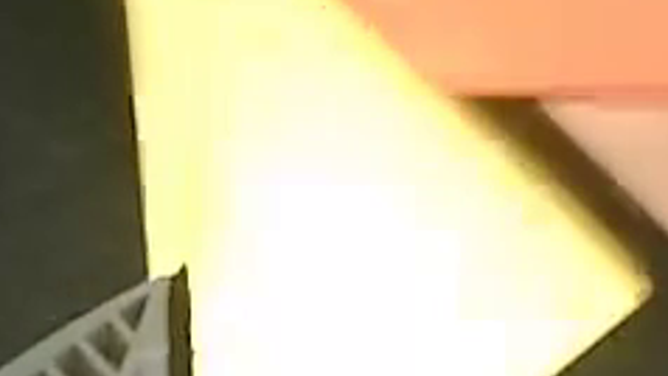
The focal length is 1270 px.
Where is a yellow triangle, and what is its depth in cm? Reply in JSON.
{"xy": [388, 279], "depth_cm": 12.8}
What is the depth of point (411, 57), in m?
0.120
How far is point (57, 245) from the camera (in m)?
0.138
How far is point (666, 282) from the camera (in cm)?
13.2
